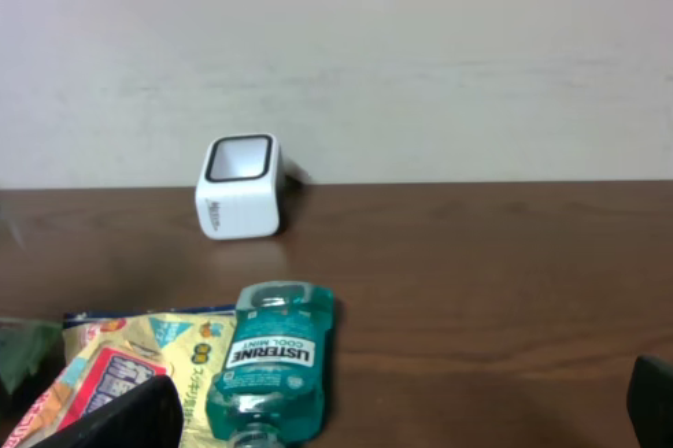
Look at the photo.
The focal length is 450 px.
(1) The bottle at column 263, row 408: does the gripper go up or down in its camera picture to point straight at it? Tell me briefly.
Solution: Down, toward the bottle at column 263, row 408.
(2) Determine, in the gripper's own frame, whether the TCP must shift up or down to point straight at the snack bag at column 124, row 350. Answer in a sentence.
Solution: The gripper should go down.
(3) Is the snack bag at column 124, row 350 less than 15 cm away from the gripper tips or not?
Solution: No
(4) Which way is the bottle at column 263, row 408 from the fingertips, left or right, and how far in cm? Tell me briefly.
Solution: Something like 7.6 cm to the left.
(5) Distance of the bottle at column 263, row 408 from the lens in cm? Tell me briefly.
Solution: Approximately 26.0 cm.
